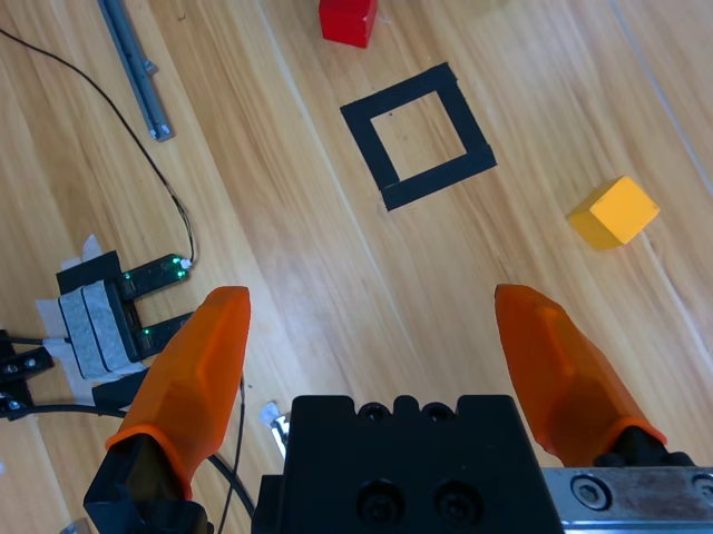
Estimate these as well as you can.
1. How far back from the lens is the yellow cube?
0.327m
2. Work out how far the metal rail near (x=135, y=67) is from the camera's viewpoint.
0.374m
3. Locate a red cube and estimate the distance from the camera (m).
(x=348, y=18), 0.349m
